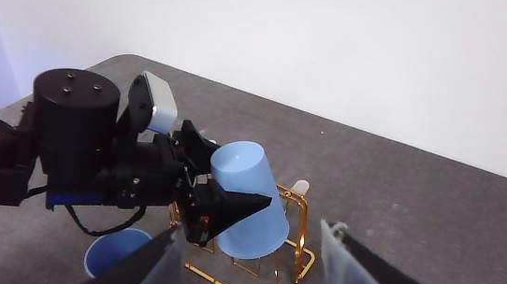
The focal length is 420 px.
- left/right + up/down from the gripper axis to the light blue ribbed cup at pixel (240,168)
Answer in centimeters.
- left: 1.8 cm, down: 8.3 cm
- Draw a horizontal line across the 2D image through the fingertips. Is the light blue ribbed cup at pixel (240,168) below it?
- no
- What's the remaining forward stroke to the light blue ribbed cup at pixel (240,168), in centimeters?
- 25.4 cm
